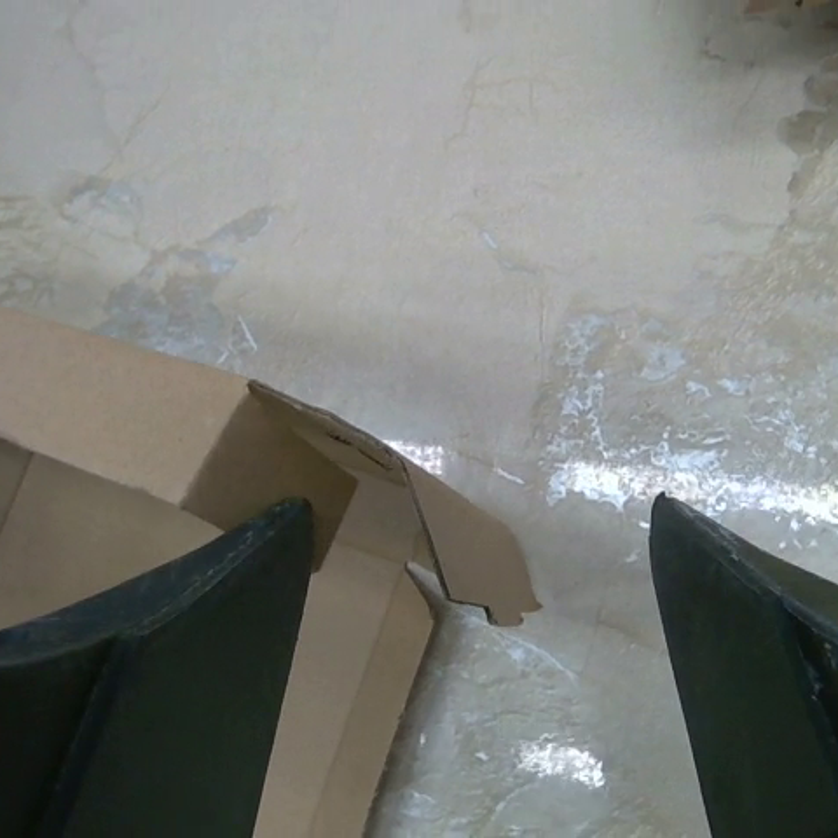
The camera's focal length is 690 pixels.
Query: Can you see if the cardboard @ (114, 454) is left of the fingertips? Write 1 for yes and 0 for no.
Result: 1
